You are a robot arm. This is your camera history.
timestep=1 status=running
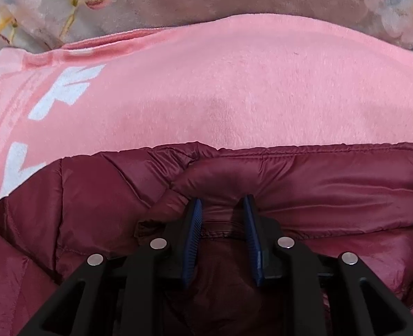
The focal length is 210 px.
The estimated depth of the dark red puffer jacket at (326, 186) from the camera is 100 millimetres.
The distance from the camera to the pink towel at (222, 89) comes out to 152 millimetres.
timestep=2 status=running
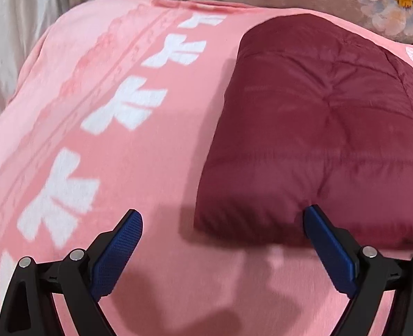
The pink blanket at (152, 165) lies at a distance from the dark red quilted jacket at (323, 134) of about 152 millimetres.
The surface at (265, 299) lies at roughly 126 millimetres from the camera.
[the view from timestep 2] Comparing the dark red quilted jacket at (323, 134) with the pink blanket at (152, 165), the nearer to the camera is the dark red quilted jacket.
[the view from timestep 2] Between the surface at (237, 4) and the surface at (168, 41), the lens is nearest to the surface at (168, 41).
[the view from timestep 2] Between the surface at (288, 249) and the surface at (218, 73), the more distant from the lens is the surface at (218, 73).
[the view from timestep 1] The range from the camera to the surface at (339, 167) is 102 millimetres.
